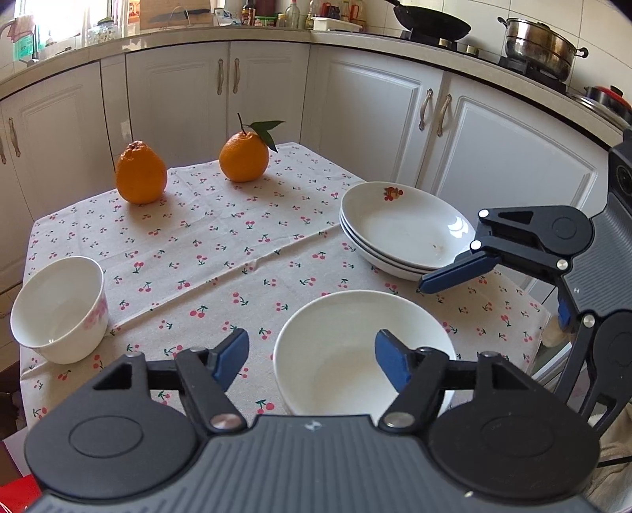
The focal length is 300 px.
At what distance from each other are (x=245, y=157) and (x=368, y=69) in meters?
0.761

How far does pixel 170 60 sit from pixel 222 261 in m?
0.882

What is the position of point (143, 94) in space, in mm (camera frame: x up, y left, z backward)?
(576, 567, -743)

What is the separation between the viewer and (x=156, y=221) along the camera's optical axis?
358 millimetres

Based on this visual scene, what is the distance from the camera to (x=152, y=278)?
0.285 metres

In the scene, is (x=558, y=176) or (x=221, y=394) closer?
(x=221, y=394)

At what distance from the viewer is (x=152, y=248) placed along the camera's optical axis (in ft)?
1.038

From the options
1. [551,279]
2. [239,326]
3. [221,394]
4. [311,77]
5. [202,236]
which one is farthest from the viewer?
[311,77]

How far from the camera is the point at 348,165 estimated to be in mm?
1167

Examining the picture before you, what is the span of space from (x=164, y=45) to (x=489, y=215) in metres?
1.044

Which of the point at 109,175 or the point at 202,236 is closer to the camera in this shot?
the point at 202,236

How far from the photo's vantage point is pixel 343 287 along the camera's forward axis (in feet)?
1.018

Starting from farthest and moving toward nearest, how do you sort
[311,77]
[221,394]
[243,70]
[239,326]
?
[311,77] > [243,70] > [239,326] > [221,394]

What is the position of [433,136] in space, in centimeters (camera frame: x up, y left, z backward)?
(41.1, -38.4, -81.6)

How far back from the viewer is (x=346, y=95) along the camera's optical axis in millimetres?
1007

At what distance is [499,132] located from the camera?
64.4 centimetres

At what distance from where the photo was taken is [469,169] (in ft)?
2.533

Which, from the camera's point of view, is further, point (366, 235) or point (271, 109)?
point (271, 109)

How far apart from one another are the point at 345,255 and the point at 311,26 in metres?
1.333

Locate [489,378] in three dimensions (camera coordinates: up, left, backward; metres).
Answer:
(-0.034, -0.054, -0.073)

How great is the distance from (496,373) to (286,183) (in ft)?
1.438

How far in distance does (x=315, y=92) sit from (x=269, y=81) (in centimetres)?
20.9

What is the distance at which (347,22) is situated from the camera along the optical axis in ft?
3.340
